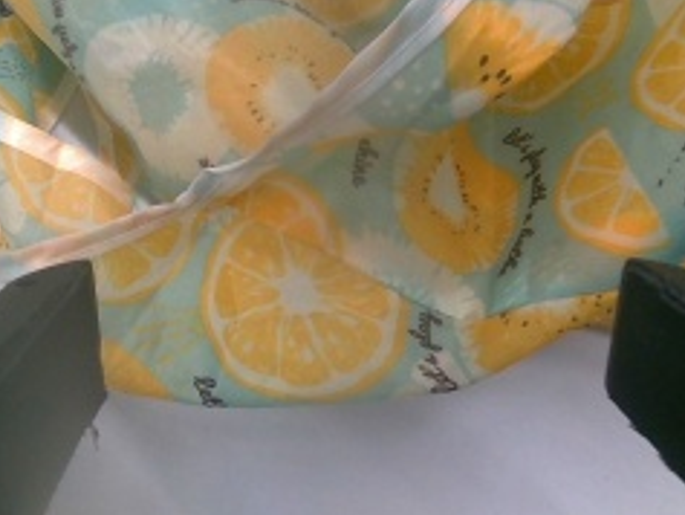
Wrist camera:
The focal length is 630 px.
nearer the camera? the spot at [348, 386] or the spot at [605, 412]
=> the spot at [348, 386]
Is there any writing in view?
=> Yes, there is dark script-style lettering in view.
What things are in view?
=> A teal, fruit-printed fabric item with pale trim, two dark gripper fingers and a plain pale surface.
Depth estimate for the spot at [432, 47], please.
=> 12.4 centimeters
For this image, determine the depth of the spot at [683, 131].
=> 15.5 centimeters
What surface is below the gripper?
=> A plain, whitish surface.
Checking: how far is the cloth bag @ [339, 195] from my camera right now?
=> 15.4 centimeters
